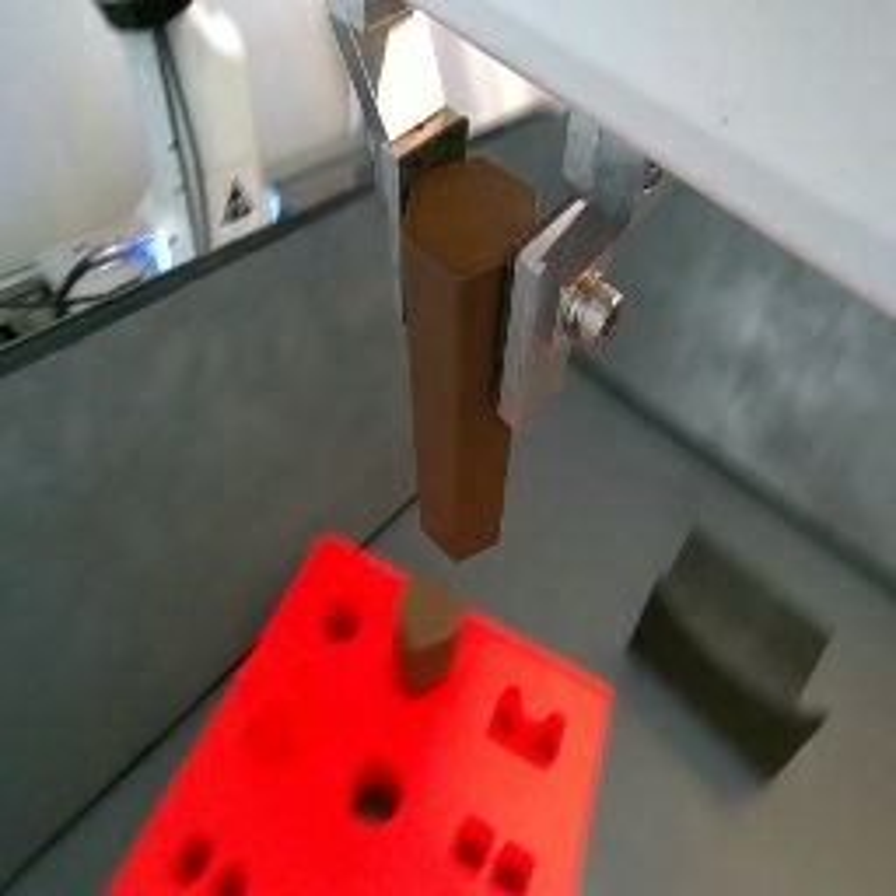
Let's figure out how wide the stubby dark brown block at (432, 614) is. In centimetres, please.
about 3.4 centimetres
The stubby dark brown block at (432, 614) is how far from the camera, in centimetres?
about 34.3 centimetres
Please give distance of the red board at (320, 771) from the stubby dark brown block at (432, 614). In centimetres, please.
about 9.9 centimetres
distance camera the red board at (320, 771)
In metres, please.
about 0.334 metres
